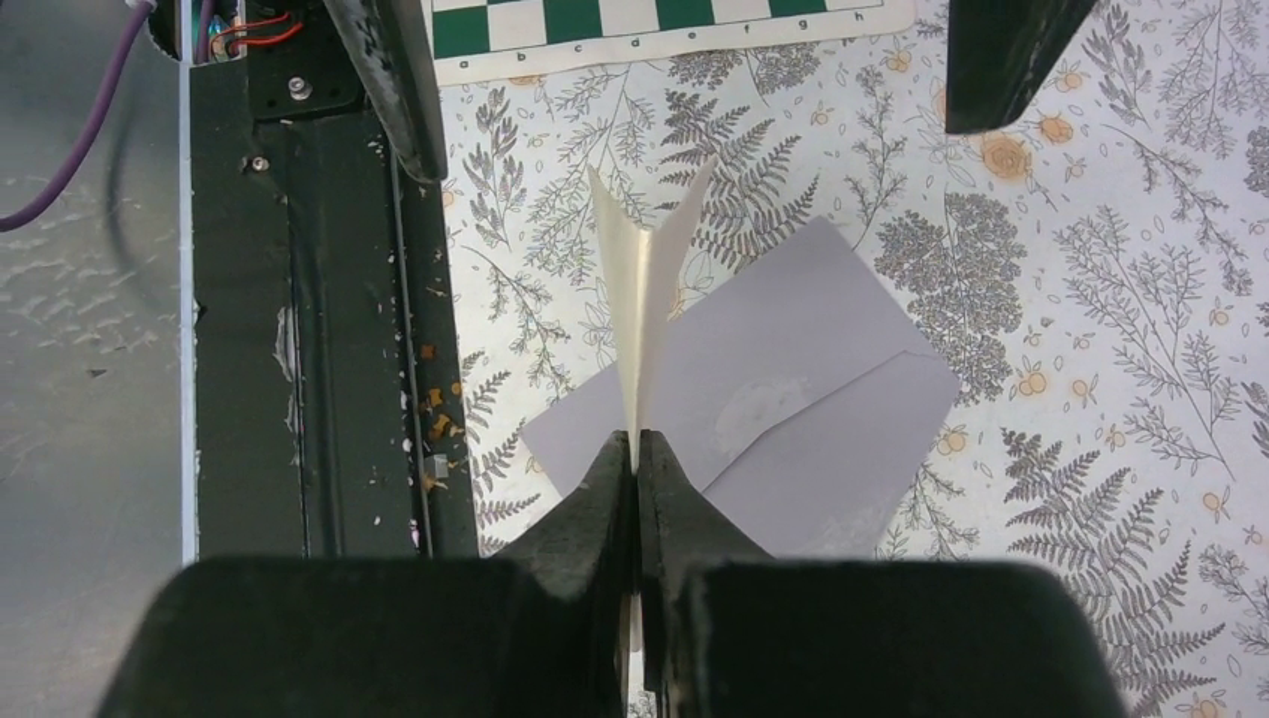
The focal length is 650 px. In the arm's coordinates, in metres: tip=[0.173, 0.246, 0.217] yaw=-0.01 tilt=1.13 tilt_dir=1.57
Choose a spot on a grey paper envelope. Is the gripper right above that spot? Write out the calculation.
Grey paper envelope: at (808, 388)
Going straight down, the gripper lands at: (649, 495)
Gap right in the picture ≈ 0.090 m
Gap up in the picture ≈ 0.060 m
Picture right, in the arm's axes = (cos(yaw), sin(yaw)) = (cos(-0.01), sin(-0.01)) = (1.000, -0.010)
Picture up, in the arm's axes = (-sin(yaw), cos(yaw)) = (0.010, 1.000)
Move = gap right * picture right + gap up * picture up = 0.090 * (1.000, -0.010) + 0.060 * (0.010, 1.000) = (0.091, 0.059) m
Goal = tip + move = (0.173, 0.246) + (0.091, 0.059) = (0.264, 0.305) m
Distance to move = sqrt(0.091^2 + 0.059^2) = 0.108 m
Lined up (within 0.02 m)? 0.108 >= 0.02, so no
